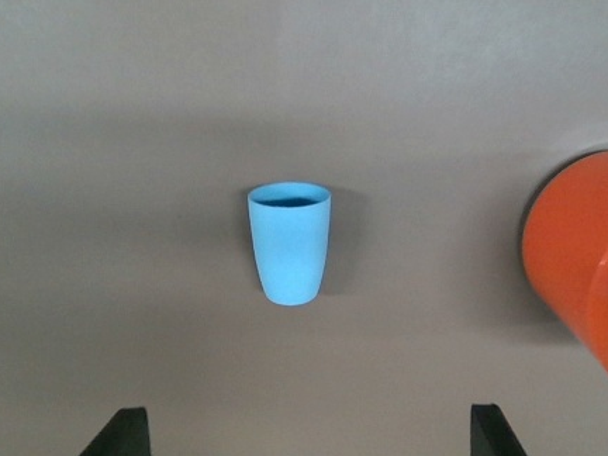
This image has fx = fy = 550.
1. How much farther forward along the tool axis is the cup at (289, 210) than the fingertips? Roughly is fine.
33 cm in the pointing direction.
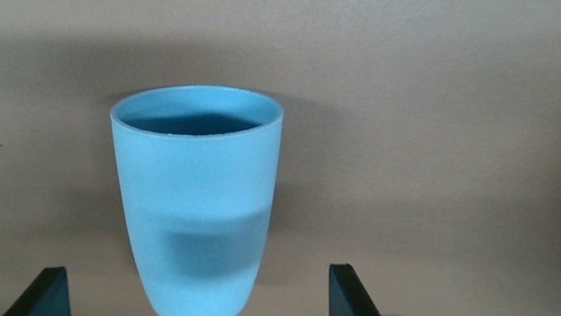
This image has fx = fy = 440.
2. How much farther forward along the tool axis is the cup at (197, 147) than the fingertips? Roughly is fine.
3 cm in the pointing direction.
